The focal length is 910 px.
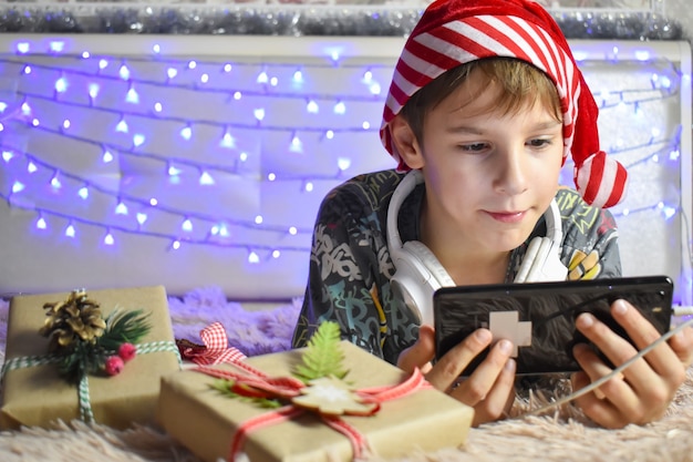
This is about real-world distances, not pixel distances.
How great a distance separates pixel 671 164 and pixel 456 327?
1.36 metres

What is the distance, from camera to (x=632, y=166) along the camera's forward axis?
6.73 feet

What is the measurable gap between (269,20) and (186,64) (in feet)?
0.70

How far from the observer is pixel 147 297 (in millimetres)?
1015

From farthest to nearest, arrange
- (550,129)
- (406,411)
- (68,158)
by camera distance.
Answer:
(68,158) > (550,129) > (406,411)

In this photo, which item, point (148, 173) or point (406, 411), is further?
point (148, 173)

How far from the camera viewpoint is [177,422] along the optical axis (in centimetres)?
78

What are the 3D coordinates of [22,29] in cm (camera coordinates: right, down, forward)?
(-71, -44, 199)

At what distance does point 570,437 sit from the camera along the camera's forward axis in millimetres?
833

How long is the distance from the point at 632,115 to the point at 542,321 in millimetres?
1308

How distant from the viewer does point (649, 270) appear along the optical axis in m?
2.04

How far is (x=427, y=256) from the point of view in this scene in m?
1.10

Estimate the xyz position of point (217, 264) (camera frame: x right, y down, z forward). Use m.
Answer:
(-0.28, 0.07, 1.97)

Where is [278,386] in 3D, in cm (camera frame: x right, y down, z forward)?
(-6, 13, 76)

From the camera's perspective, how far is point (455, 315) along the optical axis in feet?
2.83

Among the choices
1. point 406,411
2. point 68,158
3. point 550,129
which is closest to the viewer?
point 406,411

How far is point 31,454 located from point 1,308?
3.31 ft

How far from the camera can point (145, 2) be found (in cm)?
200

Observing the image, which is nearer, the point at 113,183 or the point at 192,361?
the point at 192,361

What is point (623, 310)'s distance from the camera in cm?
86

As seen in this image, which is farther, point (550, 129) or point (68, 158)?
point (68, 158)

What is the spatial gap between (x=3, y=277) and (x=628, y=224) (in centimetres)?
138

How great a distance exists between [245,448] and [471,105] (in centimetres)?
52
